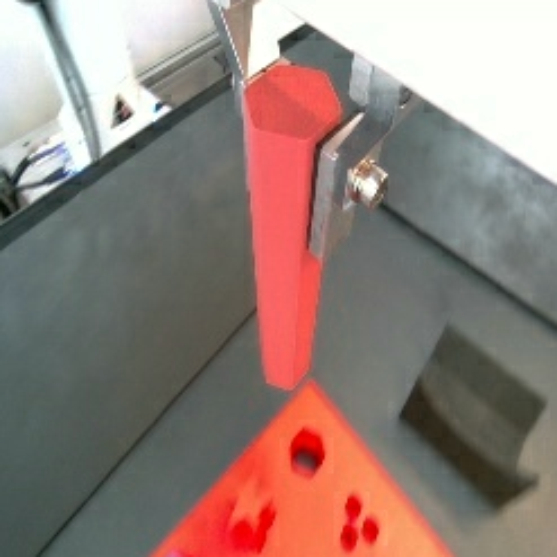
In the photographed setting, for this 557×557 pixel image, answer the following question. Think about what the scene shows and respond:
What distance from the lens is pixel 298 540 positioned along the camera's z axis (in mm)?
317

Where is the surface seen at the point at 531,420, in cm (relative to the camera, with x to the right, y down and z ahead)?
(28.6, 12.1, 40.1)

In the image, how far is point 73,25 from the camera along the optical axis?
43.7cm

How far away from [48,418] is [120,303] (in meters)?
0.110

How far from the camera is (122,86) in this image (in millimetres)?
522

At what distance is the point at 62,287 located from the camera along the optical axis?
0.360 meters

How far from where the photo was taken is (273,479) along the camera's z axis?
1.123 feet

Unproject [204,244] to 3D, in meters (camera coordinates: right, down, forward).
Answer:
(-0.095, -0.032, 0.448)

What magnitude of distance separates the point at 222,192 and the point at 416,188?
0.311 m

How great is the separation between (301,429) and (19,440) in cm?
27.8

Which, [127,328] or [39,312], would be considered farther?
[127,328]

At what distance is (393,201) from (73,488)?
0.528 m

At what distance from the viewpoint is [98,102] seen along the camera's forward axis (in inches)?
19.76

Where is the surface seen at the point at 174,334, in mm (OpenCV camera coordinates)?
(-126, 51, 426)

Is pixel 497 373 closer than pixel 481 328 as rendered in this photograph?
Yes

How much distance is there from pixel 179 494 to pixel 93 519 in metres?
0.091

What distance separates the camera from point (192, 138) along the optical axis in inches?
17.42

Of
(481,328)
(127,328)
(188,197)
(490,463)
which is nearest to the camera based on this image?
(490,463)

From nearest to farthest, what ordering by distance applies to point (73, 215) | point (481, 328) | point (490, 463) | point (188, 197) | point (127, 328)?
1. point (490, 463)
2. point (73, 215)
3. point (127, 328)
4. point (188, 197)
5. point (481, 328)

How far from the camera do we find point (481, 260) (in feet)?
1.695

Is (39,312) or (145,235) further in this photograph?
(145,235)

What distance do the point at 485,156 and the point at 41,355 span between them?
23.66 inches

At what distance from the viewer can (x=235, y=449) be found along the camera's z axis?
1.326 ft
